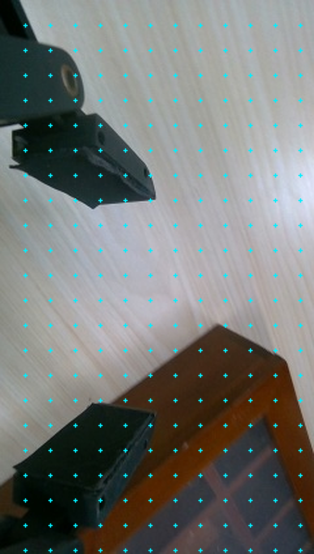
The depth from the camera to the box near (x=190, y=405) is 16.0 centimeters.
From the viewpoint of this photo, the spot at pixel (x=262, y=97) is 19.1 centimeters away.
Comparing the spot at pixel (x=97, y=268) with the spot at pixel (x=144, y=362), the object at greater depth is the spot at pixel (x=144, y=362).
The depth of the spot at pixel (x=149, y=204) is 17.1 centimeters.
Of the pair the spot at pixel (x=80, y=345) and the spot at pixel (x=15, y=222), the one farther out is the spot at pixel (x=80, y=345).
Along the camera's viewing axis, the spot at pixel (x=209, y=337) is 20.2 centimeters out.
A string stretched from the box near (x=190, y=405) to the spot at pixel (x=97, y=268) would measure 9.4 centimeters.
